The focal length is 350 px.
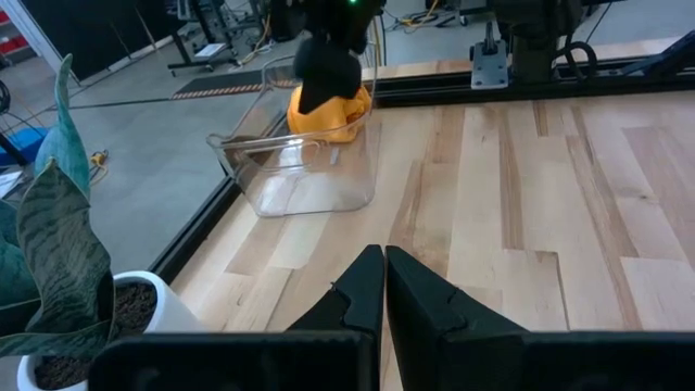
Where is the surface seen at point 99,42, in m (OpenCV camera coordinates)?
(-3.230, -2.005, 4.469)

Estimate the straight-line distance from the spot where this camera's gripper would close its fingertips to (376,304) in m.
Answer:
0.042

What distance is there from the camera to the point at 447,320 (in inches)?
2.42

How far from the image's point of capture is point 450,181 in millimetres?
393

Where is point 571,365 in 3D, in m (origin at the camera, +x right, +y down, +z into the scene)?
(0.022, 0.017, 0.035)

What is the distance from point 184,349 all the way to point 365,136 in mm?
334

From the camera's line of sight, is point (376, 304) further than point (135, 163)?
No

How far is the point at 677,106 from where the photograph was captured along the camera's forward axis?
407 millimetres

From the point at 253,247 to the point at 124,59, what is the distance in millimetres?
5644

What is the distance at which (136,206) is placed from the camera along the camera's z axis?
2.171 meters

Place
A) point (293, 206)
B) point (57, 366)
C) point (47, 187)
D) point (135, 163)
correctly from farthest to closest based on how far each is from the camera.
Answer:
point (135, 163) → point (293, 206) → point (57, 366) → point (47, 187)

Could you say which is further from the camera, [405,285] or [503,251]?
[503,251]

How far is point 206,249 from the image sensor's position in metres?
0.392

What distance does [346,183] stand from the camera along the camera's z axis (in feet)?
1.232

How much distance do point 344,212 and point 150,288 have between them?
7.90 inches

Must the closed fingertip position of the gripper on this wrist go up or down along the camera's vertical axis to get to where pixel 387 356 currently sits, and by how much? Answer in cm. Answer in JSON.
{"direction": "down", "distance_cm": 9.7}

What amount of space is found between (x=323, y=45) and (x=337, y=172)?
12.2cm

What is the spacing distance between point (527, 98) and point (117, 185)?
8.848 ft

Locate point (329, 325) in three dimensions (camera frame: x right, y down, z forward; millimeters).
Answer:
(-4, 22, 60)

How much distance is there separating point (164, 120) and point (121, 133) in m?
0.411

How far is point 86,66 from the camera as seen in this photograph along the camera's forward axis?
175.97 inches

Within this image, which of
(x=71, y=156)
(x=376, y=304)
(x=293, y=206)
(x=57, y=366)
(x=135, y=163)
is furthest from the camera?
(x=135, y=163)

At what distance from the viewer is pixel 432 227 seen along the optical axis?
13.62 inches

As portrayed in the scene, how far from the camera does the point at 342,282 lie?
79 mm

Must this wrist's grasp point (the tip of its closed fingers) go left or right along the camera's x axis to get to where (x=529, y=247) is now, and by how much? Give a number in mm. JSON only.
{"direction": "right", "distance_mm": 145}

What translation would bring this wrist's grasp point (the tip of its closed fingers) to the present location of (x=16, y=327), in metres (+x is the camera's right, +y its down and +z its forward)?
(-0.177, 0.045, 0.065)
